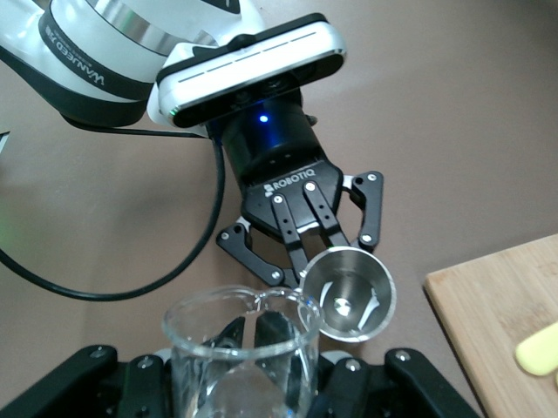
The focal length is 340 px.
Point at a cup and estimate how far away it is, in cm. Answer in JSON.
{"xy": [245, 341], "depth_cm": 13.6}
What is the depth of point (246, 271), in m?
0.353
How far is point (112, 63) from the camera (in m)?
0.263
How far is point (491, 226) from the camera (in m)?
0.314
